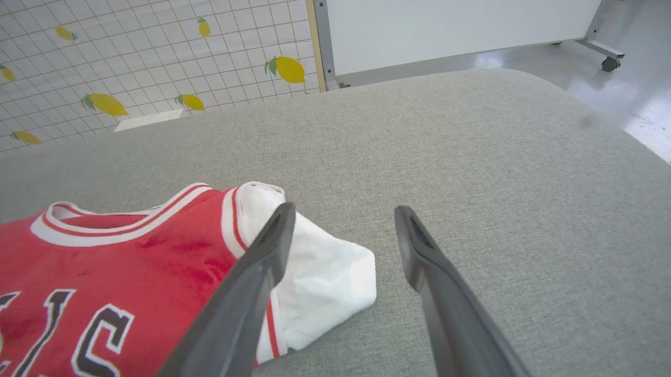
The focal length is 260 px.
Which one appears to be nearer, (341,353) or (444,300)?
(444,300)

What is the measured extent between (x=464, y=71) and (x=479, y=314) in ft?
1.389

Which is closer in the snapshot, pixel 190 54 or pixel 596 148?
pixel 596 148

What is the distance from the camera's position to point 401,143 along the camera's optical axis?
0.270 m

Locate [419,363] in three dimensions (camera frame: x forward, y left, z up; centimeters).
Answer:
(14.3, -4.8, -9.9)

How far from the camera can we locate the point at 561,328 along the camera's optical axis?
0.488 feet

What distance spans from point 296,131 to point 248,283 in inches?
9.94

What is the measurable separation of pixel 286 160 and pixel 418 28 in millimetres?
954

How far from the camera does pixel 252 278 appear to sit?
7.1cm

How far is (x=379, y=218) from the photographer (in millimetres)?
208

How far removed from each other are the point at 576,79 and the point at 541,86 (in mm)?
932

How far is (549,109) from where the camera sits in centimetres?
29.7

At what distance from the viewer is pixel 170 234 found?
0.175 meters

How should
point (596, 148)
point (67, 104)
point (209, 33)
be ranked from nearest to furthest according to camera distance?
point (596, 148) < point (209, 33) < point (67, 104)

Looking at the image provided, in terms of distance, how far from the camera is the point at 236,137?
0.305 m

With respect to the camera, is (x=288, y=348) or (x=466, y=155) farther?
(x=466, y=155)

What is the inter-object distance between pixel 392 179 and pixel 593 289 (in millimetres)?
157

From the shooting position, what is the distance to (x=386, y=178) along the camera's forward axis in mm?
237

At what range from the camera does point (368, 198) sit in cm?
22.3

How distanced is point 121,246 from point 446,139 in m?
0.301

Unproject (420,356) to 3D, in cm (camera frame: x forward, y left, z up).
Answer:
(14.5, -4.9, -9.6)

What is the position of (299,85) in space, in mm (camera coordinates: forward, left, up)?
(848, 117, 337)

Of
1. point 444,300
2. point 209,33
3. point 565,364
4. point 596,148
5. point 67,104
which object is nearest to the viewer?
point 444,300
